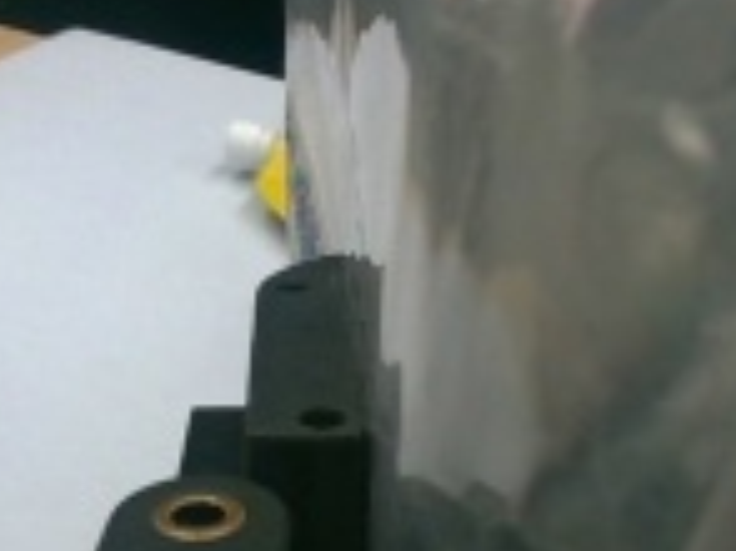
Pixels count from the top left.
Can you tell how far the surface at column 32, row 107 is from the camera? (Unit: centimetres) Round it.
Roughly 58 centimetres.
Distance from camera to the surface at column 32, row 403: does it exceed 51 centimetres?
Nope
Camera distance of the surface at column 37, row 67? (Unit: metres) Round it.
Estimated at 0.63 metres.
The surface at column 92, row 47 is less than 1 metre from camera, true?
Yep
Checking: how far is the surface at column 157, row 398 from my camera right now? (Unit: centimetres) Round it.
It's 37 centimetres away.
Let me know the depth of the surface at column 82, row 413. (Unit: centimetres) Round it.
About 36 centimetres from the camera.
